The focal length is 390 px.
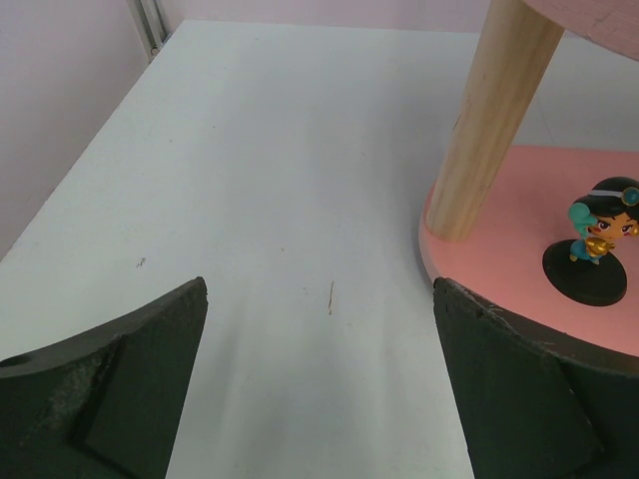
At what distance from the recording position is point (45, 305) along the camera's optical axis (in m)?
0.258

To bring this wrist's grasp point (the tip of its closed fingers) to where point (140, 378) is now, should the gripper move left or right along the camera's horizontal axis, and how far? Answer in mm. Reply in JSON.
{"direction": "left", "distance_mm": 44}

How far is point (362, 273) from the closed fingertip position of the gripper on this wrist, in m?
0.126

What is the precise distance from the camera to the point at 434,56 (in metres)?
0.447

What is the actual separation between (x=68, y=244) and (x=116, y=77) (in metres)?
0.255

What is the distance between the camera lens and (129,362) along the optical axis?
0.299 feet

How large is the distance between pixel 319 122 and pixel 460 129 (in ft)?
0.666

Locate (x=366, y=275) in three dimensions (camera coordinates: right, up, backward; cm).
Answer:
(3.0, -2.3, -27.0)

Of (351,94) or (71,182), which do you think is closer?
(71,182)

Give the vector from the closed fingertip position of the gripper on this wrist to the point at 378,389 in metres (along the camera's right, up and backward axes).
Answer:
(0.034, -0.067, -0.074)

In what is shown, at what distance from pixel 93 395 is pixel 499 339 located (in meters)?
0.090

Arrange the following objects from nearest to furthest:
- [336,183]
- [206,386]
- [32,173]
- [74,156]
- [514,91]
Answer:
[514,91] < [206,386] < [336,183] < [32,173] < [74,156]

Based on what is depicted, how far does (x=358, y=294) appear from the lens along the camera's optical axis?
26.2 cm

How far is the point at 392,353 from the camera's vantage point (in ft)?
0.776

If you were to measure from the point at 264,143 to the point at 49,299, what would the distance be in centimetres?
20.8

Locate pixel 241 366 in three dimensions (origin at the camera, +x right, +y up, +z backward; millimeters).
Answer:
(-49, -74, -233)

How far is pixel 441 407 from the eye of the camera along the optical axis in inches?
8.55

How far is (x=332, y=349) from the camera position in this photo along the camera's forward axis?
23.8 cm

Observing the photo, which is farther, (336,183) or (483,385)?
(336,183)

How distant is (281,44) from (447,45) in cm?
19.9

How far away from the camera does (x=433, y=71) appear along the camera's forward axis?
42.8cm

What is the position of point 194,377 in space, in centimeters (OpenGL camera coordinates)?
(-7.6, -8.0, -22.9)

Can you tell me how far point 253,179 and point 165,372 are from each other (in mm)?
237

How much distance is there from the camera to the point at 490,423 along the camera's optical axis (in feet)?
0.325

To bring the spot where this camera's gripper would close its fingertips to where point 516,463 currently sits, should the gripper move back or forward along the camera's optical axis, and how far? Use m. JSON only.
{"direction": "back", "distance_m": 0.063}

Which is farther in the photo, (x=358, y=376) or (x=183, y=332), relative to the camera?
(x=358, y=376)

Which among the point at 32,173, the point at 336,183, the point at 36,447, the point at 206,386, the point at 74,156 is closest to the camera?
the point at 36,447
